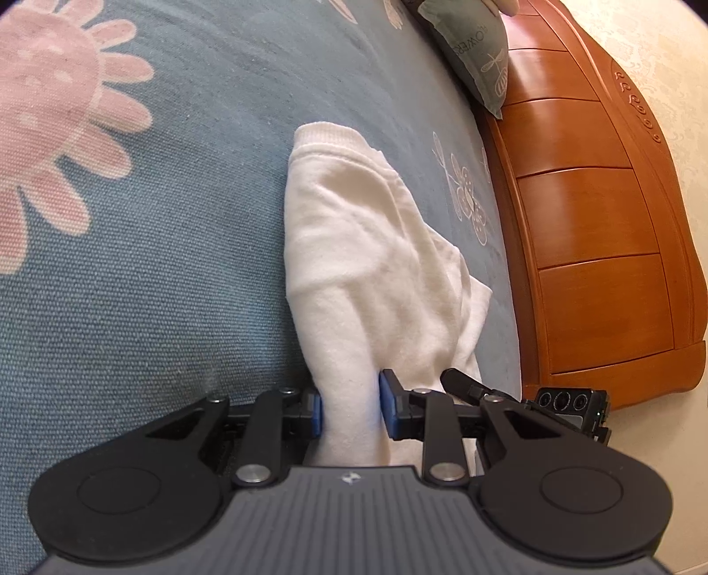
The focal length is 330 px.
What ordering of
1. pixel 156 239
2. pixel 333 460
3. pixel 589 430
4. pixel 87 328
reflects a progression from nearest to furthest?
pixel 87 328 < pixel 156 239 < pixel 333 460 < pixel 589 430

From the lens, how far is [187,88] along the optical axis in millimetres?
109

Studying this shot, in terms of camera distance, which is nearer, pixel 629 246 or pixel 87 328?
pixel 87 328

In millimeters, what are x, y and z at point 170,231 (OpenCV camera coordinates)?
(-63, -23, 101)

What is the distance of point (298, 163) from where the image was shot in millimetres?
134

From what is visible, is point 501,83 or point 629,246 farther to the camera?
point 501,83

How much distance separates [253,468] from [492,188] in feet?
2.88

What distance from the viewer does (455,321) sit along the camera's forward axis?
0.22 m

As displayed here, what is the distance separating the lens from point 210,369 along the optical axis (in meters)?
0.11

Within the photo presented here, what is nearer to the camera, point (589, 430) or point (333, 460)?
point (333, 460)

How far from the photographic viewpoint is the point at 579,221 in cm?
68.0

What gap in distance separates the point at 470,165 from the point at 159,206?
610mm

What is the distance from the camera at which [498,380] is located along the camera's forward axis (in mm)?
469

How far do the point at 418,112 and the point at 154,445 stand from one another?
1.416ft

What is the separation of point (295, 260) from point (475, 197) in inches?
20.62

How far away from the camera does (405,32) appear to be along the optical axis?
1.404 ft

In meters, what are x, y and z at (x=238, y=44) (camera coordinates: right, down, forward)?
(-0.063, -0.141, 0.135)

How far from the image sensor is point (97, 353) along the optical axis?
75 millimetres

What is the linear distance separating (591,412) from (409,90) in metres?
0.43

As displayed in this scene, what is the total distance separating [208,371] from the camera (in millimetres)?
105

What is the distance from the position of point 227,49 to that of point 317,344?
0.519 feet

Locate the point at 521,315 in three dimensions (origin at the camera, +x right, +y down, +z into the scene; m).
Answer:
(0.417, 0.042, 0.729)

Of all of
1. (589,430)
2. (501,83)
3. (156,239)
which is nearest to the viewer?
(156,239)
